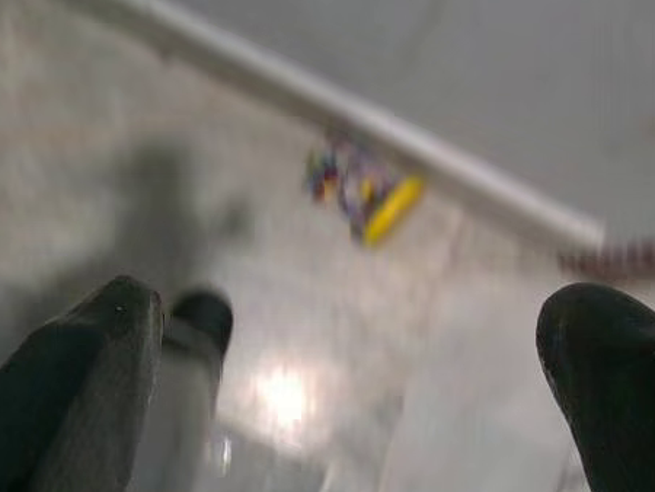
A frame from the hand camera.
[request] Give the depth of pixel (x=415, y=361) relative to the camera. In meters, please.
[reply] approximately 0.709 m
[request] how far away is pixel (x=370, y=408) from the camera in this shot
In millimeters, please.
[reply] approximately 692 mm
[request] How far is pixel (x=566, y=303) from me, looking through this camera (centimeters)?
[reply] approximately 9.7 cm
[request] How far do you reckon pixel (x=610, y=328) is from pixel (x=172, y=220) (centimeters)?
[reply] approximately 62.7 cm
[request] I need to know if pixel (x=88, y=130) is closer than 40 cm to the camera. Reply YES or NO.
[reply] NO
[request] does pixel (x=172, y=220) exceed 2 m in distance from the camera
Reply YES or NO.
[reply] NO
